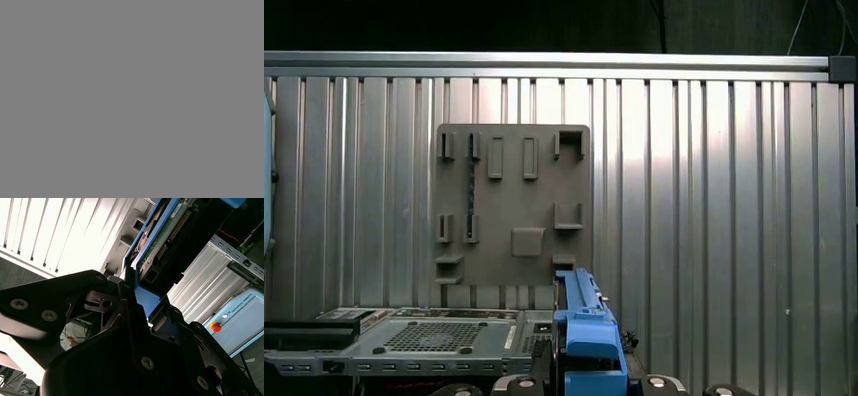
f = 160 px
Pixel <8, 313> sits 6 centimetres from the camera.
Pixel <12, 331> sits 7 centimetres from the camera.
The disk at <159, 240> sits 13 centimetres from the camera.
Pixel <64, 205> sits 43 centimetres from the camera.
